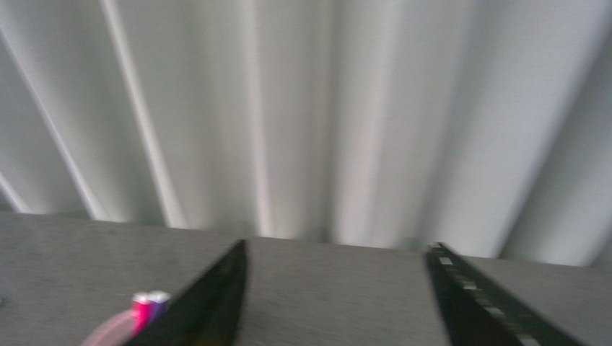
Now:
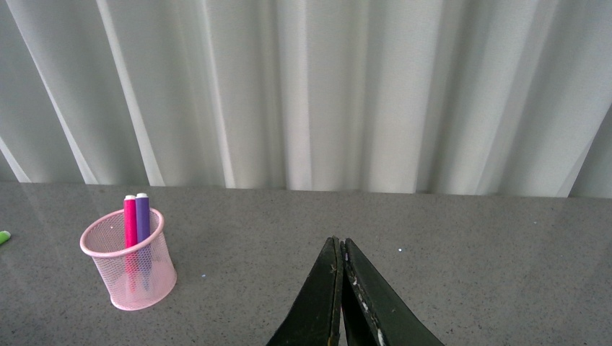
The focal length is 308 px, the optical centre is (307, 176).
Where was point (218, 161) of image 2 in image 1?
[251, 205]
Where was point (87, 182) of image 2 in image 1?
[95, 218]
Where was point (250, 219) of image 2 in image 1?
[293, 291]
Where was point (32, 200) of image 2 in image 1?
[30, 242]
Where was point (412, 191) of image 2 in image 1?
[491, 254]
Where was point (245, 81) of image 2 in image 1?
[295, 118]
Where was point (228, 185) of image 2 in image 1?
[264, 233]
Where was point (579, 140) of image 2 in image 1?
out of view
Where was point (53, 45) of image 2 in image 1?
[48, 64]
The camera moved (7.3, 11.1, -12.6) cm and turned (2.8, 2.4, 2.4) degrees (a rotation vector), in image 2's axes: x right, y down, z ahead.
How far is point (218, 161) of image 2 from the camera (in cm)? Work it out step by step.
Same point in image 1: (251, 205)
Lens distortion: small
Without the rotation = (251, 205) rotated by (-2.8, -2.4, -2.4) degrees = (239, 223)
Disparity in y = 223 - 161 = 62 px
Pixels from centre = 223 - 176 = 47 px
Depth = (focal length * move down - pixels from centre * move ahead) / disparity = (308 * 11.1 - 47 * (-12.6)) / 62 = (3418.8 - (-592.2)) / 62 = 4011 / 62 = 64.7 cm
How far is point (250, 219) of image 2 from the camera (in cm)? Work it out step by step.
Same point in image 1: (293, 291)
Lens distortion: small
Without the rotation = (293, 291) rotated by (-2.8, -2.4, -2.4) degrees = (285, 310)
Disparity in y = 310 - 219 = 91 px
Pixels from centre = 310 - 176 = 134 px
Depth = (focal length * move down - pixels from centre * move ahead) / disparity = (308 * 11.1 - 134 * (-12.6)) / 91 = (3418.8 - (-1688.4)) / 91 = 5107.2 / 91 = 56.1 cm
